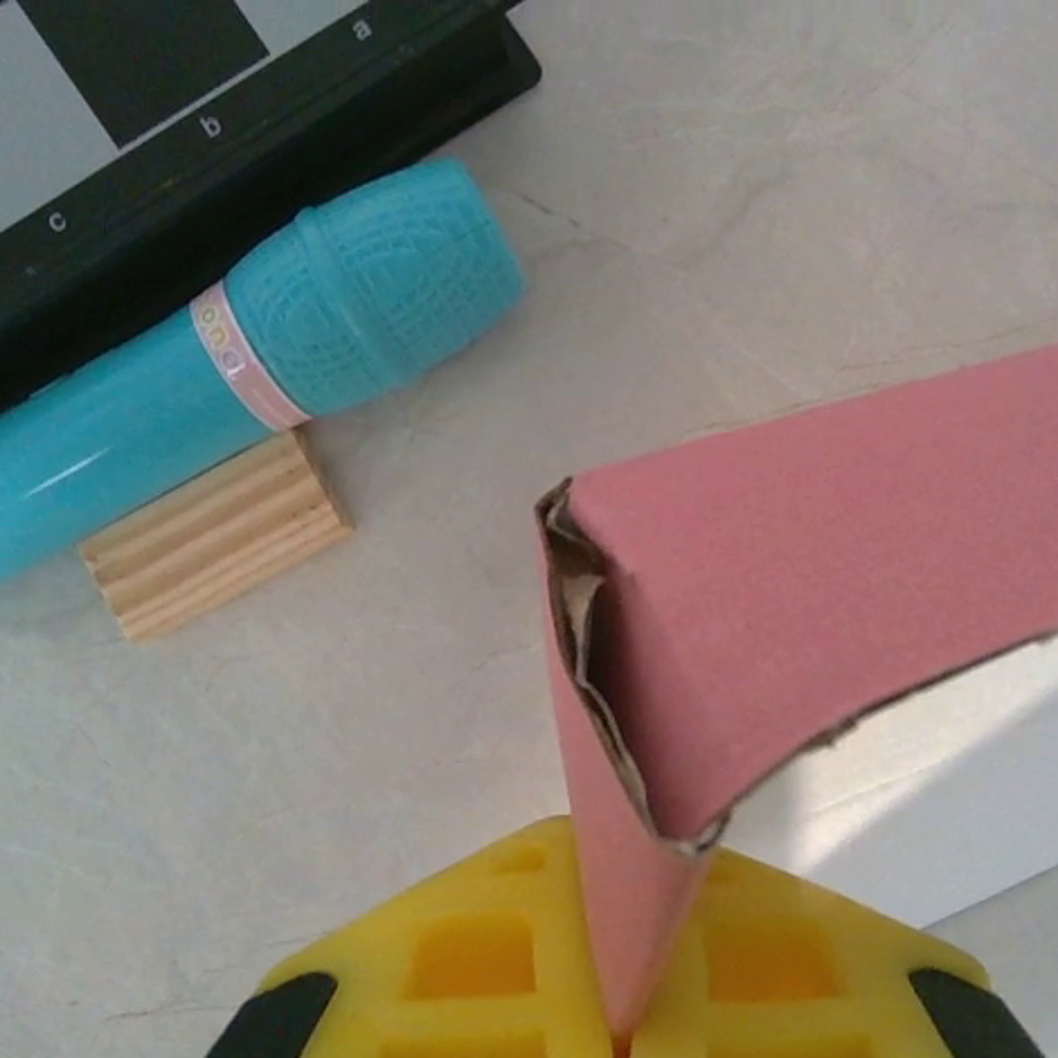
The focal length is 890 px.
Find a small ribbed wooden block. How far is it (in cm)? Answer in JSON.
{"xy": [217, 539], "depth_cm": 21.8}
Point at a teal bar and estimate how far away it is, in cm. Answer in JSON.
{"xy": [196, 428], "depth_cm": 20.1}
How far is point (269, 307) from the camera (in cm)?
19.2
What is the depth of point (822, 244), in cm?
24.3
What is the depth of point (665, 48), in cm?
24.1
